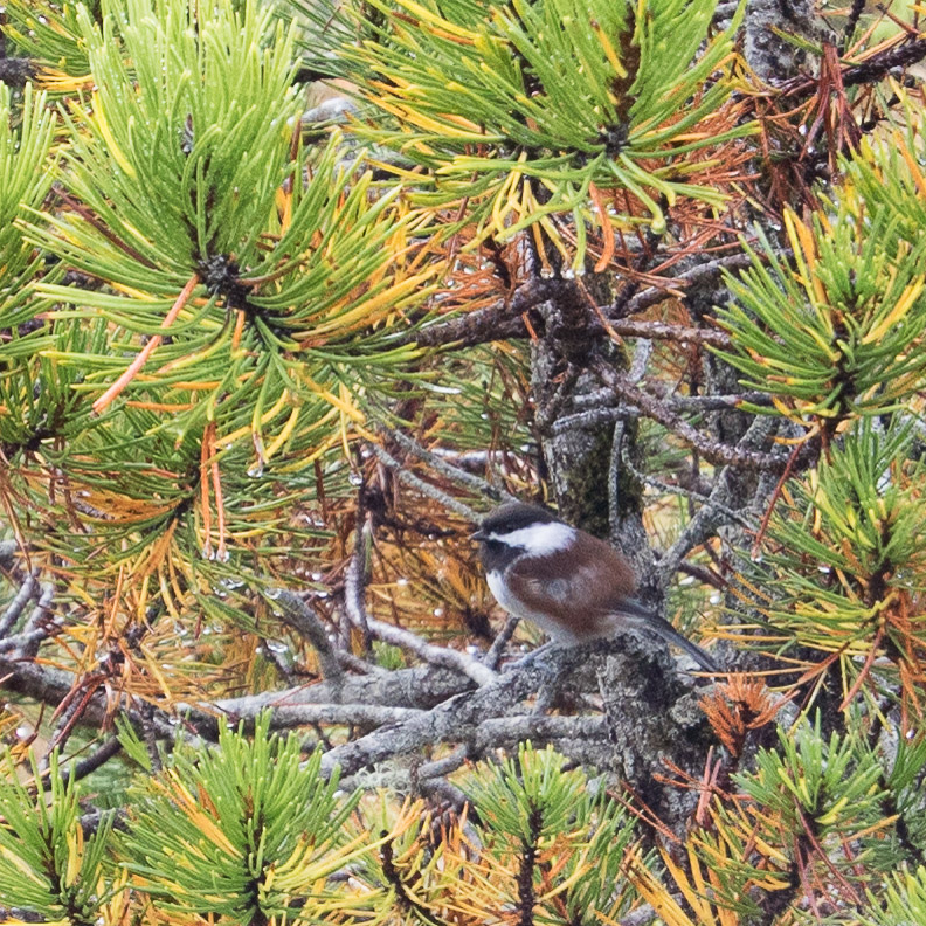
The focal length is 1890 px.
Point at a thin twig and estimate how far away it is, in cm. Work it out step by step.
Location: (686, 428)
Endpoints: (591, 370), (778, 471)
Size in pixels = √((778 − 591)² + (471 − 370)²) = 213 px
Real size ≈ 7.5 cm
Depth = focal length × real size / size in pixels = 1890 × 7.5 / 213 = 66.5 cm
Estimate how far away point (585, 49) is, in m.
0.543
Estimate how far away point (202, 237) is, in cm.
54.1
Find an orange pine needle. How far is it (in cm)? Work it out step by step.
Location: (145, 351)
Endpoints: (96, 413), (197, 274)
Size in pixels = √((197 − 96)² + (413 − 274)²) = 172 px
Real size ≈ 4.9 cm
Depth = focal length × real size / size in pixels = 1890 × 4.9 / 172 = 53.8 cm
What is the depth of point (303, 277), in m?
0.555
